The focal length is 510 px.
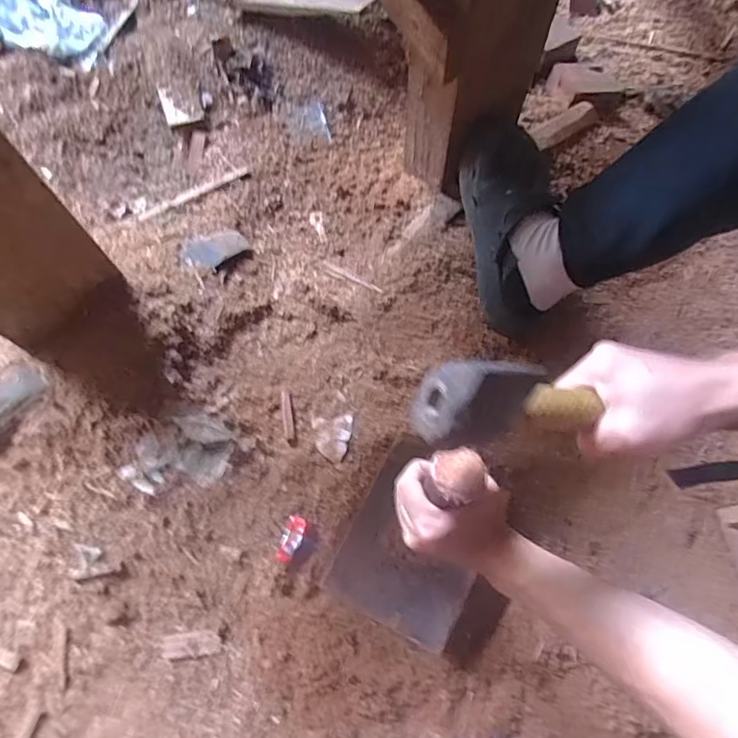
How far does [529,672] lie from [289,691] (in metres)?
0.253

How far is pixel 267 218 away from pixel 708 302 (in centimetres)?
60.8

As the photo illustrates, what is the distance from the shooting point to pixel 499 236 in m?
0.579

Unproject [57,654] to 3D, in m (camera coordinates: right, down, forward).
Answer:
(-0.341, 0.313, 0.561)

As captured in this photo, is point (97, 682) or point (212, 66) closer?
point (97, 682)

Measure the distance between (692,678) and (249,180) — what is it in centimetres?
72.4

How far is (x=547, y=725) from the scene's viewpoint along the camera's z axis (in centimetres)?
53.2

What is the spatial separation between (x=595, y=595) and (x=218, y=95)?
83.1 cm

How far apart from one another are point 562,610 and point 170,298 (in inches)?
20.93

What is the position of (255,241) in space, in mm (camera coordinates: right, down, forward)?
(-159, -178, 718)

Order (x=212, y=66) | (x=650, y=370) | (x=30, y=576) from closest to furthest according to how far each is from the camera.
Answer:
(x=650, y=370) < (x=30, y=576) < (x=212, y=66)

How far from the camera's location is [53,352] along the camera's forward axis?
581mm

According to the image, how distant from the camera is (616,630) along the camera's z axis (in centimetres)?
34.2

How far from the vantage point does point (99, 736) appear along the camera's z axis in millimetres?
539

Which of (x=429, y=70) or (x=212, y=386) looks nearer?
(x=429, y=70)

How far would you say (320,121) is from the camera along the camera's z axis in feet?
2.697

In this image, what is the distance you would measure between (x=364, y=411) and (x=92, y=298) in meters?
0.340

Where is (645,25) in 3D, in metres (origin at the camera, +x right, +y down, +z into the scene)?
(0.475, -0.590, 0.880)

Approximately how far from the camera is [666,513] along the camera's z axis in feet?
1.969

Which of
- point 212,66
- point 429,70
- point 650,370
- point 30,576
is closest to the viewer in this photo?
point 650,370

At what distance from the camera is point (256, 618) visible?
0.553m

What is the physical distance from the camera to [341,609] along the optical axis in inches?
21.73

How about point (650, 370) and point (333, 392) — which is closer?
point (650, 370)
